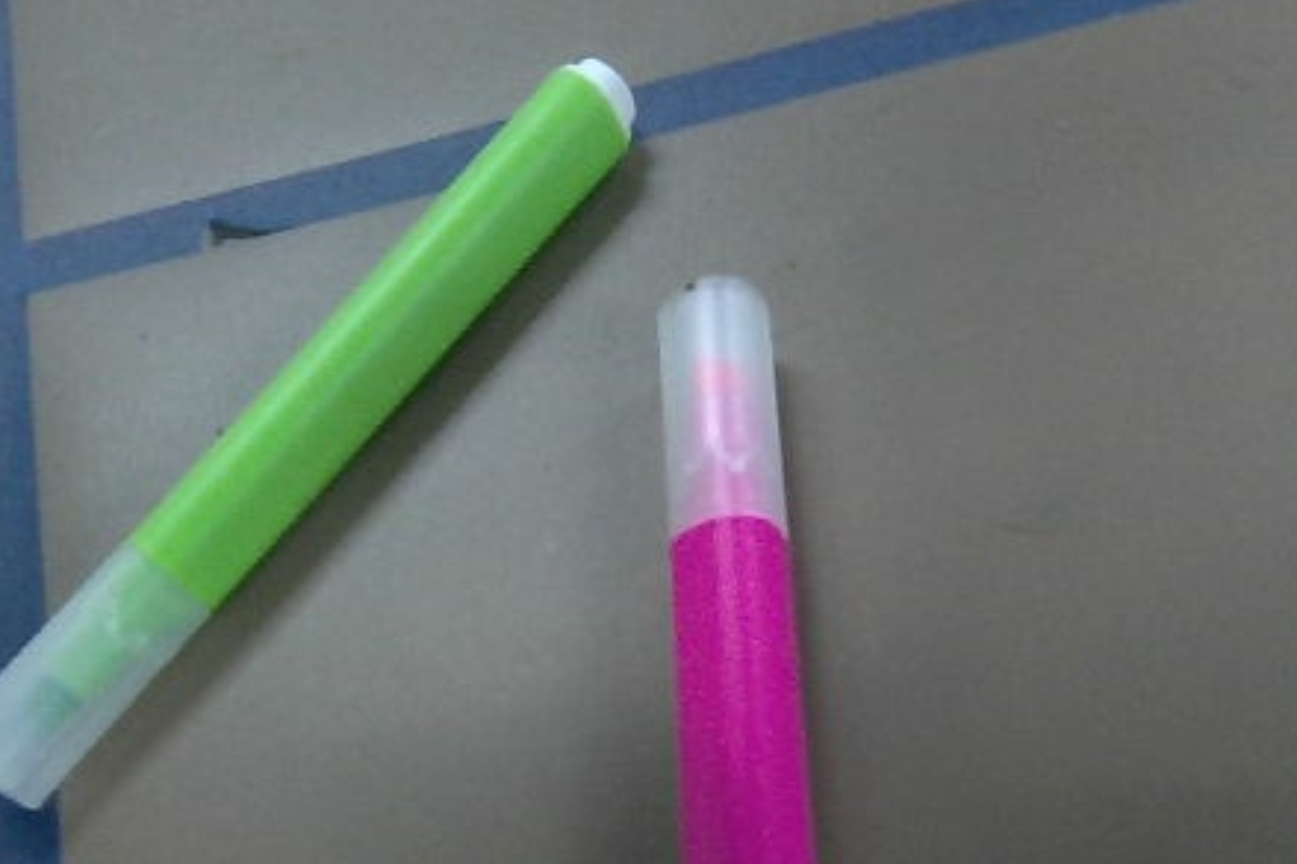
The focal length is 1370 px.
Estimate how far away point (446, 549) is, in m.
0.19
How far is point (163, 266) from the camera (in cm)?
21.7
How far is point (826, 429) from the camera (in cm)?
19.4
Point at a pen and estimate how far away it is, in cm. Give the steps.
Location: (69, 685)
Edges: (261, 395), (342, 467)
Apparent size = sqrt((342 - 261)^2 + (467 - 395)^2) = 108 px
True size: about 1.5 cm
Distance from the camera = focal length * true size / apparent size = 1370 * 1.5 / 108 = 19.0 cm
